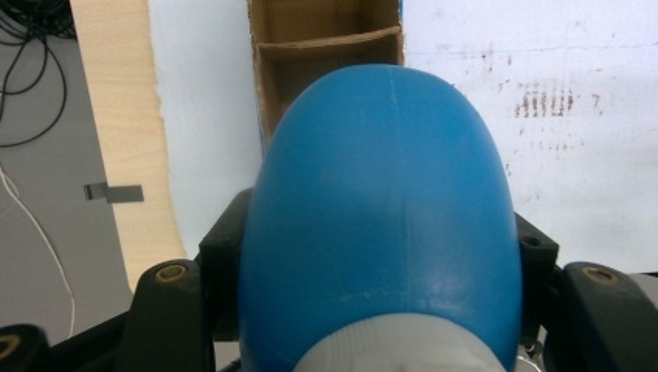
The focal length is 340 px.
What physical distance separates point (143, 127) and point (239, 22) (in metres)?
0.177

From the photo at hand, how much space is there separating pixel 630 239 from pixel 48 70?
150.5 cm

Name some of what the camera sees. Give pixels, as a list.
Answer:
- bottle (380,210)

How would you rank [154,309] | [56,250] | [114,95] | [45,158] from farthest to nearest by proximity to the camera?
[56,250] → [45,158] → [114,95] → [154,309]

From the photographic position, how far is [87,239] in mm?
1188

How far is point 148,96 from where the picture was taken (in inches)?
16.15

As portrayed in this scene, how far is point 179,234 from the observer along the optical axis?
1.489 feet

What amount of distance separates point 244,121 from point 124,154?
162 mm

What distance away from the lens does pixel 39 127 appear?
1.098 meters

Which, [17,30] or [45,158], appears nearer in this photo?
[17,30]

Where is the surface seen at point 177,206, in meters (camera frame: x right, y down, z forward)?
(-0.197, 0.027, 0.440)

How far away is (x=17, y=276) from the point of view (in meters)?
1.208

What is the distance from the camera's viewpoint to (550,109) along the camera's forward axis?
423mm

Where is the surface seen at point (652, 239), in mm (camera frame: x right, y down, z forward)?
(467, 77, 479)

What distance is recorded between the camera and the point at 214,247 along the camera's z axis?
7.6 cm

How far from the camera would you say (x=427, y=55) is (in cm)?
39.8

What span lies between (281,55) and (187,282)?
0.233 m

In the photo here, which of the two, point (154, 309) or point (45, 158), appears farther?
point (45, 158)
